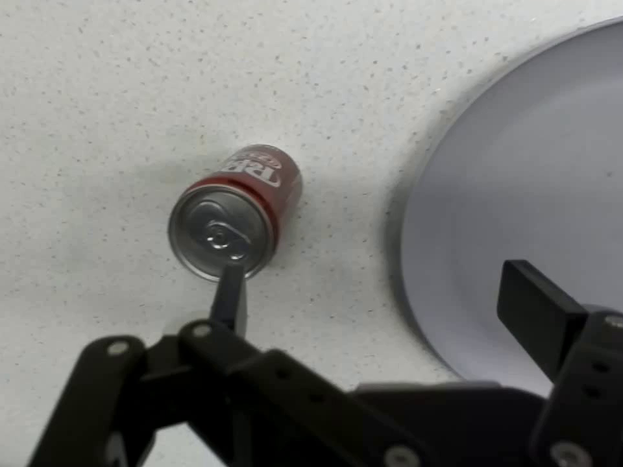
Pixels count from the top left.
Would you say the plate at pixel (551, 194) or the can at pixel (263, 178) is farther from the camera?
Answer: the plate
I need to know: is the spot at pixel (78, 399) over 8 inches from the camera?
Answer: no
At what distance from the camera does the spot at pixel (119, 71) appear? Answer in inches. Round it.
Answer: about 12 inches
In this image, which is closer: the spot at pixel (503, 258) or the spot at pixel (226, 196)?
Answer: the spot at pixel (226, 196)
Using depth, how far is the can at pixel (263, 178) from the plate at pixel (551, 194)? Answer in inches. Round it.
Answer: about 7 inches
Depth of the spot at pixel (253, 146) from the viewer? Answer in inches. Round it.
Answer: about 12 inches
